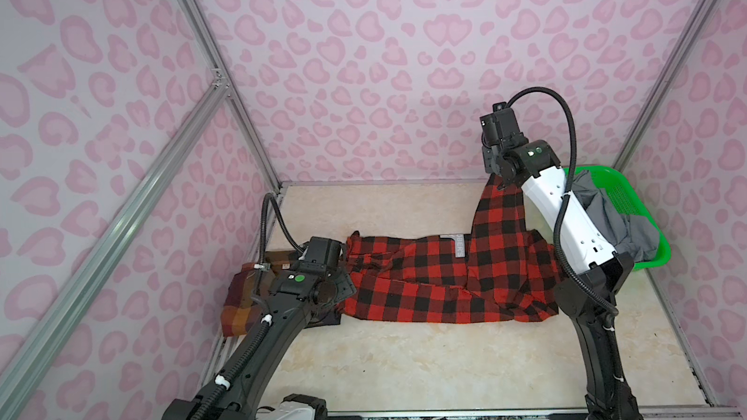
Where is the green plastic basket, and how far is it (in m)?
(606, 179), 1.134 m
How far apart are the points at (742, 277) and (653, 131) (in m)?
0.475
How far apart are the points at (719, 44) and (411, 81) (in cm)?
74.9
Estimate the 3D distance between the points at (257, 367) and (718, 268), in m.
0.993
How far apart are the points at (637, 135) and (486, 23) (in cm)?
59.3
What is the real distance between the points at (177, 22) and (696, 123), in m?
1.265
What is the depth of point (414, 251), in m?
1.020
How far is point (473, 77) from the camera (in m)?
0.980
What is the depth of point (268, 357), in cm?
47.1
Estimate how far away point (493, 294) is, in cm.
90.6
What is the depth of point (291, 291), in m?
0.556
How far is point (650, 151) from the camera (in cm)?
107.1
